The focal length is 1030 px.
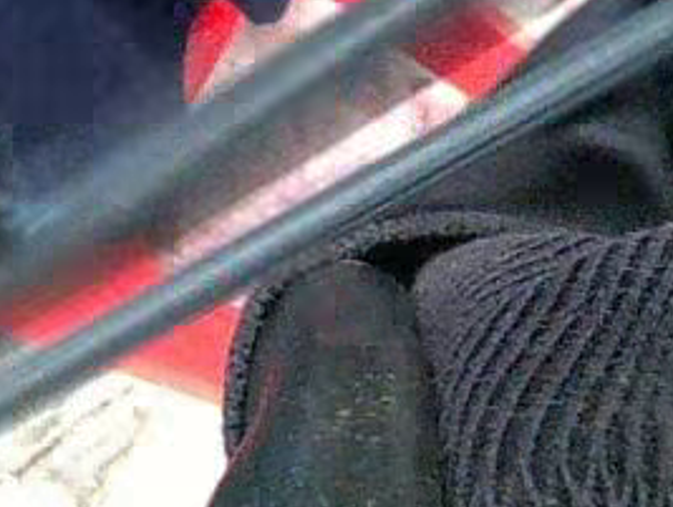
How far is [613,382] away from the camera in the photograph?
0.064m

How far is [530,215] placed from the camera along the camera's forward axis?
0.308ft

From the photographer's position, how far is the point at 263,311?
3.50 inches

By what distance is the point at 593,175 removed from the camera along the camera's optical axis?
98 mm

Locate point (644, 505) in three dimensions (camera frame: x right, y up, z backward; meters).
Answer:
(0.018, -0.015, -0.059)

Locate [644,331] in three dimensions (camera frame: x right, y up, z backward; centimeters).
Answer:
(2.0, -0.5, -6.7)

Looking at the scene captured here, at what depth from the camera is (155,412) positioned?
32.81 inches

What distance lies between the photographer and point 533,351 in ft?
0.218

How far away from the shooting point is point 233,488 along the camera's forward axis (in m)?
0.064

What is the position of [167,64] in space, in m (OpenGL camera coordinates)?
(-0.063, 0.071, -0.380)

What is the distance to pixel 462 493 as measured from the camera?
6.3cm

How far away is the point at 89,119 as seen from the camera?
0.348 meters
